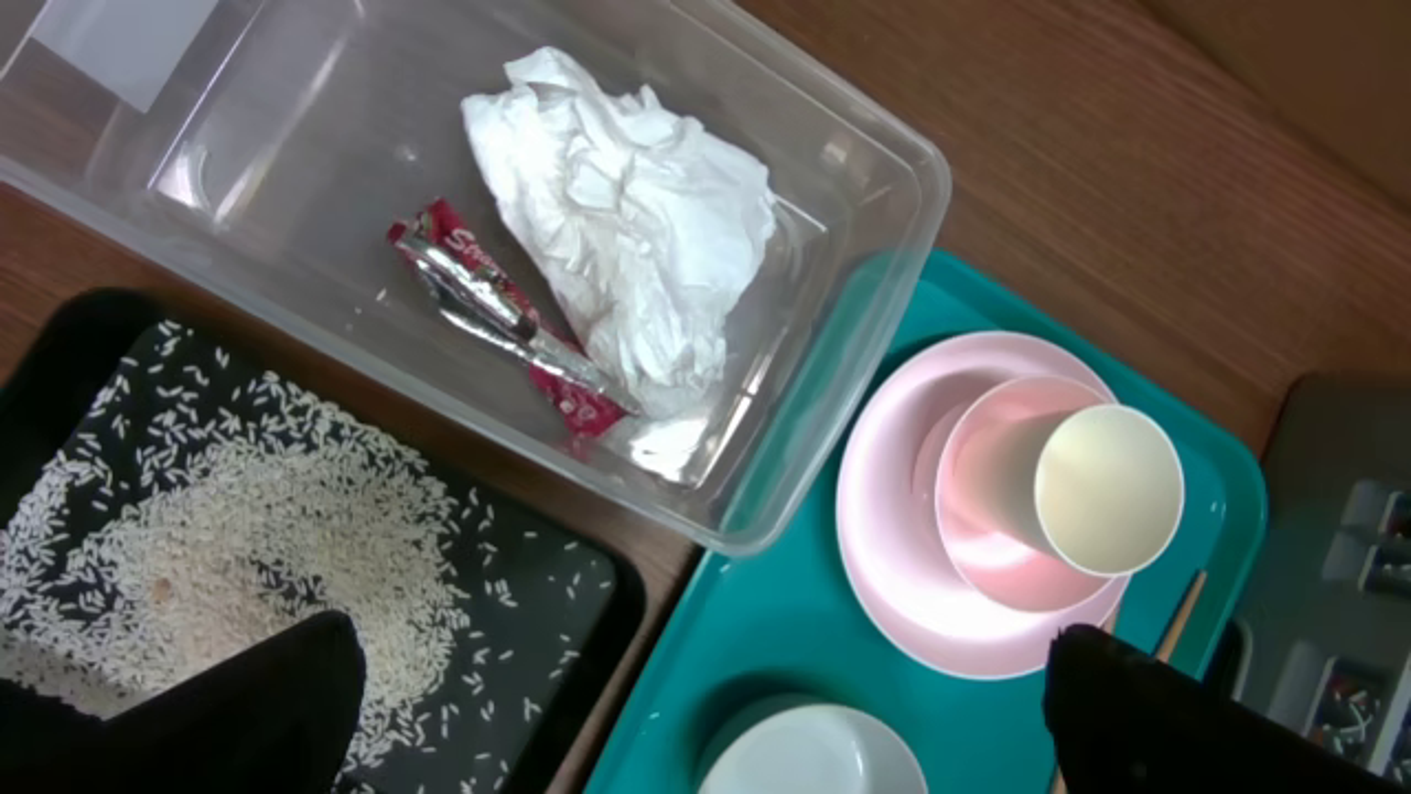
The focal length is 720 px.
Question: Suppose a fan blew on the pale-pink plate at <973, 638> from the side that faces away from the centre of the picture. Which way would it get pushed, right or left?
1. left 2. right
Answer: 1. left

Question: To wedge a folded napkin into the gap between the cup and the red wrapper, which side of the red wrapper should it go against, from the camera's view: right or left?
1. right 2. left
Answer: 1. right

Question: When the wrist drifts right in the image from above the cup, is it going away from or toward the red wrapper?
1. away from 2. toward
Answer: 1. away from

